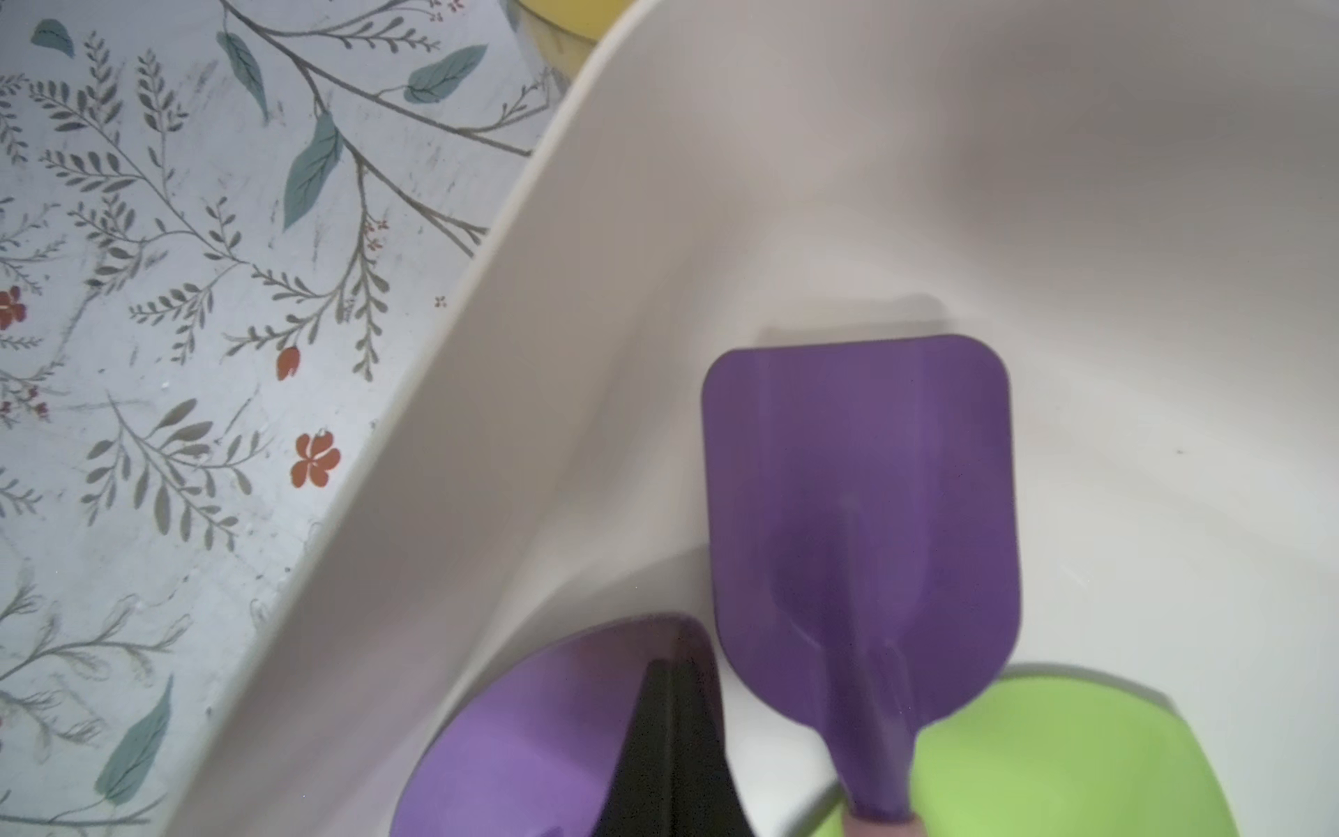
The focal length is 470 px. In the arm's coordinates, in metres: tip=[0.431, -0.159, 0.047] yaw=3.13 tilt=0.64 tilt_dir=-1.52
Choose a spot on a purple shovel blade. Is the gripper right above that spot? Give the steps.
Purple shovel blade: at (858, 437)
Spot straight below the gripper: (673, 643)
Gap right in the image ≈ 0.046 m
Gap up in the image ≈ 0.049 m
Image right, in the arm's axes = (cos(yaw), sin(yaw)) = (cos(3.13), sin(3.13)) = (-1.000, 0.012)
Image up, in the arm's axes = (-sin(yaw), cos(yaw)) = (-0.012, -1.000)
Move = gap right * image right + gap up * image up = 0.046 * (-1.000, 0.012) + 0.049 * (-0.012, -1.000) = (-0.047, -0.048) m
Target = tip + move = (0.431, -0.159) + (-0.047, -0.048) = (0.384, -0.207) m
Distance to move = sqrt((-0.047)^2 + (-0.048)^2) = 0.067 m
Lined up (within 0.02 m)? 0.067 >= 0.02, so no
